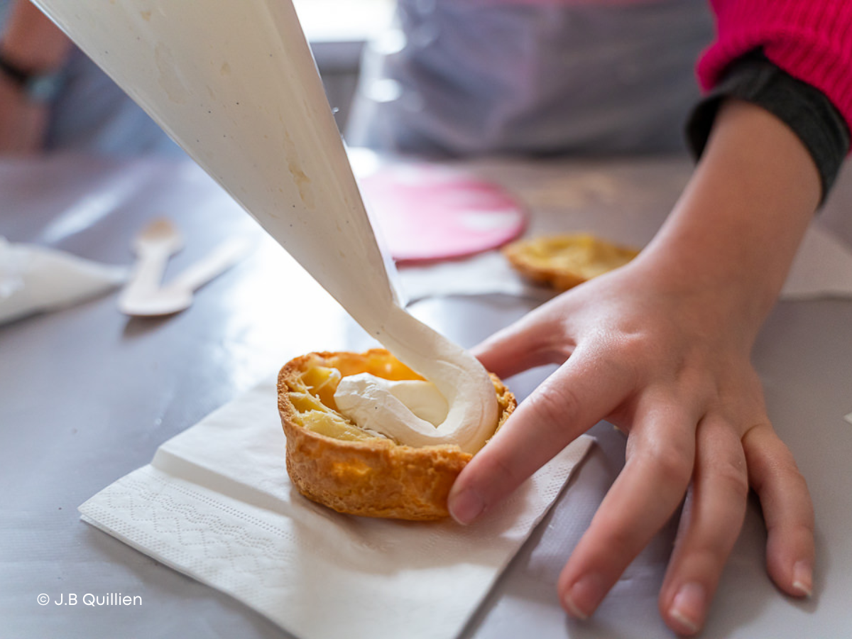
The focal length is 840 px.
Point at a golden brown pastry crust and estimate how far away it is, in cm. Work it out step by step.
Pixel: (366, 457)
Opposite edges: (277, 395), (448, 493)
Apparent span = sqrt((448 - 277)**2 + (493 - 395)**2) = 197 px
Actual span ~ 5.6 cm
Depth = focal length * actual span / apparent span = 840 * 5.6 / 197 = 23.9 cm
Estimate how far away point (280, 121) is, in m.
0.230
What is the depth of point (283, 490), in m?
0.250
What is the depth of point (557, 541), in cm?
23.8
